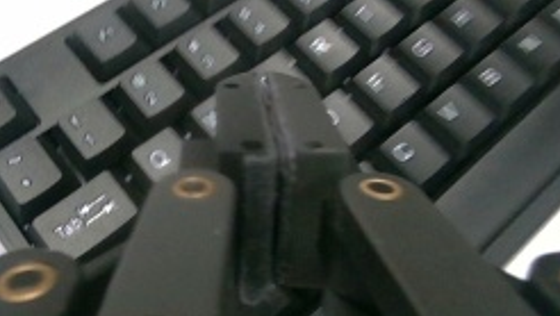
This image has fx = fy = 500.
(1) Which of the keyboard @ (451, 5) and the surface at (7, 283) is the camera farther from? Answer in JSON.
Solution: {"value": "keyboard @ (451, 5)"}
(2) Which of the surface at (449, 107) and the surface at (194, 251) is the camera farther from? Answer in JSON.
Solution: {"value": "surface at (449, 107)"}
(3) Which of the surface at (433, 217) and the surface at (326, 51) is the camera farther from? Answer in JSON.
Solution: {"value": "surface at (326, 51)"}
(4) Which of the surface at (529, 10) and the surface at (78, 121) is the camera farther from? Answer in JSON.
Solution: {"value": "surface at (529, 10)"}
